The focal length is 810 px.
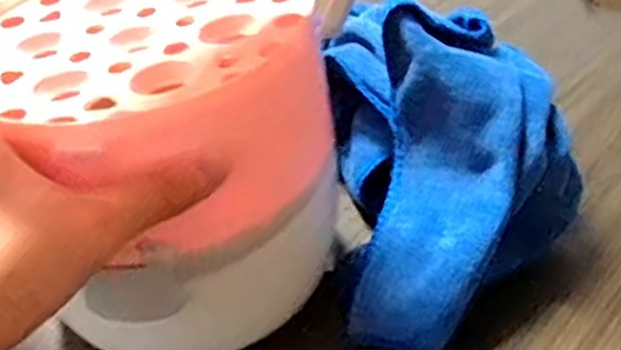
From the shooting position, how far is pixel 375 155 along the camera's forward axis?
482 millimetres

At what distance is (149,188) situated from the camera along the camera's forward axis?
0.986ft

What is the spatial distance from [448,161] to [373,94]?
70 millimetres

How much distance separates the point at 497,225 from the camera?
399 millimetres

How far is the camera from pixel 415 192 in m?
0.430

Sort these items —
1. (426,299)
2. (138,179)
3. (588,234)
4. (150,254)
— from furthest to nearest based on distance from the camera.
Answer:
(588,234) > (426,299) > (150,254) > (138,179)

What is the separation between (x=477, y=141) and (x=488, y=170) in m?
0.016

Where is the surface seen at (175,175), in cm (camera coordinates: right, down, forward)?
(-5.1, 0.0, 30.6)

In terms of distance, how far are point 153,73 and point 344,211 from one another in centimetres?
18.0

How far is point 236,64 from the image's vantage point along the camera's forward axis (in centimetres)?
33.9

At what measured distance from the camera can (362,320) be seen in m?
0.395

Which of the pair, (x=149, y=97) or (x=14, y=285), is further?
(x=149, y=97)

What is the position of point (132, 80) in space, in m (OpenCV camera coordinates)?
(-0.075, -0.040, 0.342)

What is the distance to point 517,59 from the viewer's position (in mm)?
437

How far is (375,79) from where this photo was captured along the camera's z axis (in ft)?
1.548

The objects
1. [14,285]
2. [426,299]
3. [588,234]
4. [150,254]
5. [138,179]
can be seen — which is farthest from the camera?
[588,234]

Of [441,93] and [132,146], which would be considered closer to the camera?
[132,146]

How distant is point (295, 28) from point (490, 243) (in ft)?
0.463

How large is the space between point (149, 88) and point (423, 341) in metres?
0.169

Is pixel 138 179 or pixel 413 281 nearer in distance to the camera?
pixel 138 179

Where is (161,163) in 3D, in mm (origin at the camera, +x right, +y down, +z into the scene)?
(-56, -4, 304)

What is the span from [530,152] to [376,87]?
0.340 feet

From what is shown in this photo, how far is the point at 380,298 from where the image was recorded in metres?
0.399
